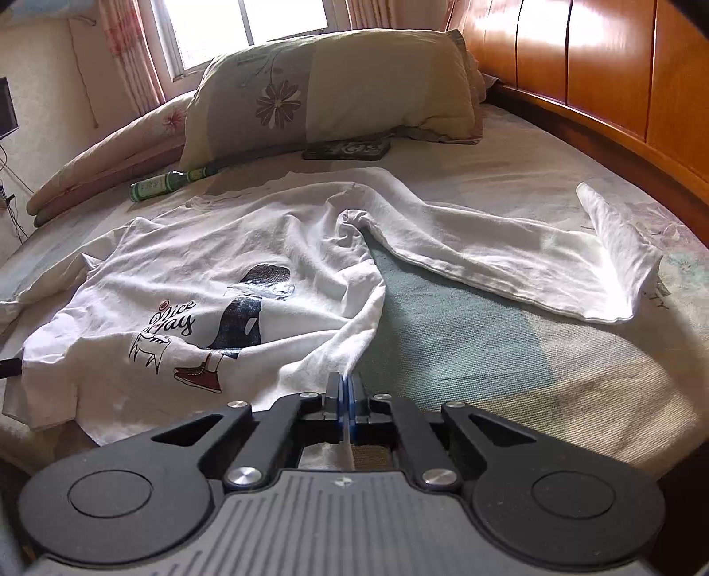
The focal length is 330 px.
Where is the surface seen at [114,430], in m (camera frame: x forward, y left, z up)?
(0.206, 0.185, -0.102)

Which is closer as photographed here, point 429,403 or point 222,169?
point 429,403

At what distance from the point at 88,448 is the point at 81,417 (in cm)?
3.4

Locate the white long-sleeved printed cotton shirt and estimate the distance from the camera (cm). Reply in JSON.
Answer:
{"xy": [231, 284], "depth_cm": 31.7}

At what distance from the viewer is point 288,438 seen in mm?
75

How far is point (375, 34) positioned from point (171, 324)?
0.70 meters

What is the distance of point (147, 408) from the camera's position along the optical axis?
21.8 centimetres

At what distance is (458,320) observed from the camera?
226mm

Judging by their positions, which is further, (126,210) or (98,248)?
(126,210)

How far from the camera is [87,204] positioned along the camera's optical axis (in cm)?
89.6

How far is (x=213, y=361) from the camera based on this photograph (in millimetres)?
217

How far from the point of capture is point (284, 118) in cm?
58.8

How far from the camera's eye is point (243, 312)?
257 mm

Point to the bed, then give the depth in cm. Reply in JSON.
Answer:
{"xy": [465, 355], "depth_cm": 20.4}

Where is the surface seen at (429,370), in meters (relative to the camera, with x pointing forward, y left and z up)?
(0.203, -0.055, -0.042)

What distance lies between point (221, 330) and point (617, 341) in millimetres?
305

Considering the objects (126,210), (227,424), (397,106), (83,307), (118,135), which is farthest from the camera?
(118,135)

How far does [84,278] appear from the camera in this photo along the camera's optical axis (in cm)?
42.5

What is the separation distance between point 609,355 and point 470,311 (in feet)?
0.36
